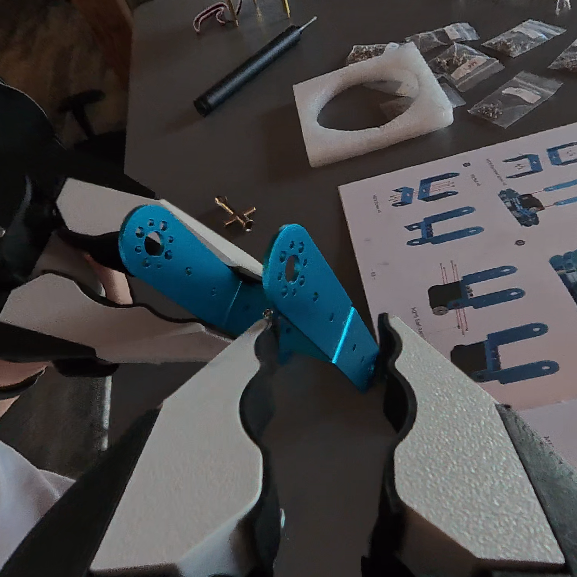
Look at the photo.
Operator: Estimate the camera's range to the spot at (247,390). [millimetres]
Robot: The spot at (247,390) sits about 98 millimetres away.
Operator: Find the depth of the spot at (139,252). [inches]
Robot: Around 5.7 inches.
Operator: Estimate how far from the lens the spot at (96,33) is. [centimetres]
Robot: About 337.3 centimetres from the camera.
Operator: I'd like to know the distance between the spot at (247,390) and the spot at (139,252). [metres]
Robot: It's about 0.069 metres.
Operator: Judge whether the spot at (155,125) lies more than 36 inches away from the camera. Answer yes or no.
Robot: no
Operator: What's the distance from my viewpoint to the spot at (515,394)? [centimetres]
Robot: 18.5 centimetres, roughly.
